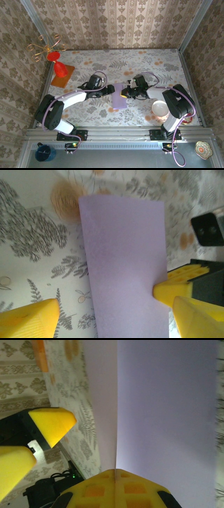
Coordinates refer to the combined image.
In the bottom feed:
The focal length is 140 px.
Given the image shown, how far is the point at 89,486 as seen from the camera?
0.230 ft

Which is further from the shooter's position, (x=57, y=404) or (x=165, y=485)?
(x=57, y=404)

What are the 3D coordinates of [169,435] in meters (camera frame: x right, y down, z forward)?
(0.045, 0.009, 0.110)

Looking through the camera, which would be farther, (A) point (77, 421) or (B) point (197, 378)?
(A) point (77, 421)

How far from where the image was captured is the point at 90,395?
0.215m

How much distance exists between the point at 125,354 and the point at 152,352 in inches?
1.32

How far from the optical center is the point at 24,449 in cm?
9.3

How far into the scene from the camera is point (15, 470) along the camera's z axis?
0.290 feet

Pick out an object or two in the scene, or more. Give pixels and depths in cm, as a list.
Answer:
- sheet (164,403): 10.5 cm

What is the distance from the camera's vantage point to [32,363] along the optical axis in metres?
0.571

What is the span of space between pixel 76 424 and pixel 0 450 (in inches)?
9.29

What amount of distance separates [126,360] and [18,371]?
1.979ft

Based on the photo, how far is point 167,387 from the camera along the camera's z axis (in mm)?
99

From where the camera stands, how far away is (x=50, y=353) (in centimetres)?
35.1

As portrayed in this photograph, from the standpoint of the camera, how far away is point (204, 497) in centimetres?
9.7

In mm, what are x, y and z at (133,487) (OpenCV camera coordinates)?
(11, 33, 71)

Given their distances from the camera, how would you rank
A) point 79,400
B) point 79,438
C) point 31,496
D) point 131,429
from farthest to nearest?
1. point 31,496
2. point 79,438
3. point 79,400
4. point 131,429

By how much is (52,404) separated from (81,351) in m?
0.406
